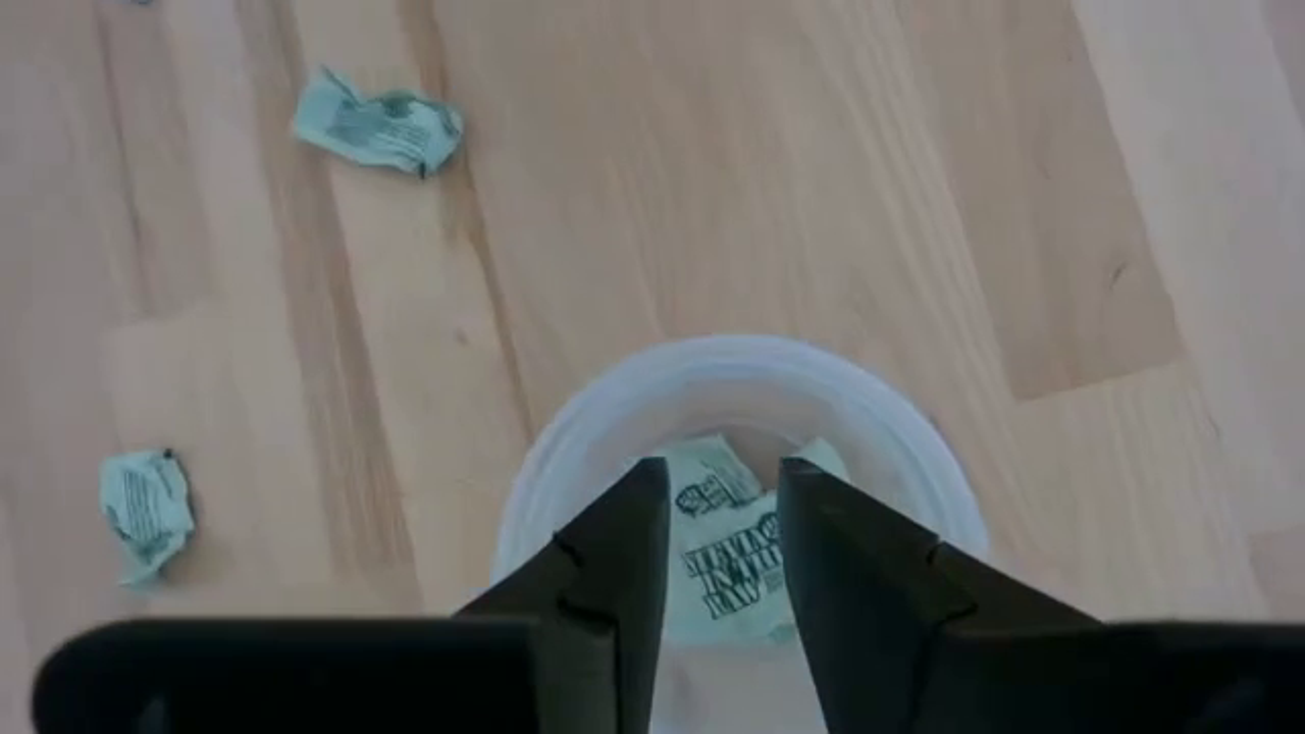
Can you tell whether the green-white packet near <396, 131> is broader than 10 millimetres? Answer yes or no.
Yes
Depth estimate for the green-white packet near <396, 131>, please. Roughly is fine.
It's 8 inches away.
